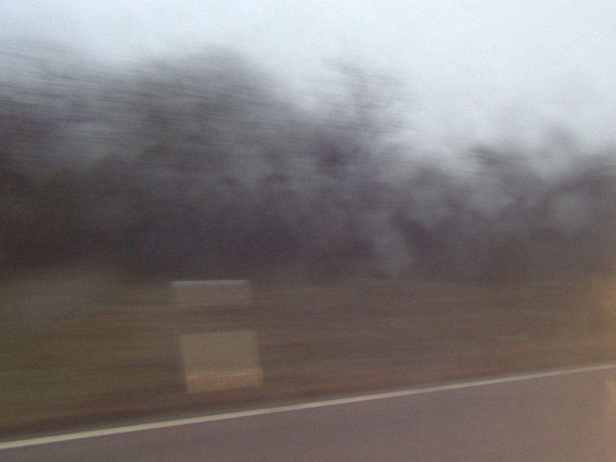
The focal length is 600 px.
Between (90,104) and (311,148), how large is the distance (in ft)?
12.2

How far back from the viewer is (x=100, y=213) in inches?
379

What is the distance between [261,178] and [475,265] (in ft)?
15.4

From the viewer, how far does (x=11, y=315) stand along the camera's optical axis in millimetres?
7844

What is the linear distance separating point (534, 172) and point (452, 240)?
4.26 m

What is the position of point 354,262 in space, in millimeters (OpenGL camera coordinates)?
(858, -554, -10780)

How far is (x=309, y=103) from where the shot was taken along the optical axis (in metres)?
13.4

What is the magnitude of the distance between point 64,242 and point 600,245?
37.4 ft

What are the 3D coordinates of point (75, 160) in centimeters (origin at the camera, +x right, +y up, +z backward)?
(-355, 105, -980)

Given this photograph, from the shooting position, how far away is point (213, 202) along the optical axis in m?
10.1

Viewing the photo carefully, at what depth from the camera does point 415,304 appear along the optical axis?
10.1 meters

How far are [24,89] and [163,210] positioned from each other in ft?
9.65

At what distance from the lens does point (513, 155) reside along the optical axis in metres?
13.7

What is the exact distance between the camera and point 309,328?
8777mm

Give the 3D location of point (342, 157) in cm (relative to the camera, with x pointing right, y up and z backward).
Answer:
(74, 148, -1260)

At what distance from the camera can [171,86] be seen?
1066 cm

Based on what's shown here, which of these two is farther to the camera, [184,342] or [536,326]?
[536,326]

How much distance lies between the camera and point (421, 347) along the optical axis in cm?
871

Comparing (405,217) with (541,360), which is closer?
(541,360)

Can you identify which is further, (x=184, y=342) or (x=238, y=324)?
(x=238, y=324)

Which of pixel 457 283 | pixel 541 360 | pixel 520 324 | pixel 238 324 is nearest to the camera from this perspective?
pixel 541 360

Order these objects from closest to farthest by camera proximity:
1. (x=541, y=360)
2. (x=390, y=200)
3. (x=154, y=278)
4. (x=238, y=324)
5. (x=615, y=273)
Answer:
(x=541, y=360)
(x=238, y=324)
(x=154, y=278)
(x=390, y=200)
(x=615, y=273)

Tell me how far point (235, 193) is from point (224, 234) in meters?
0.85
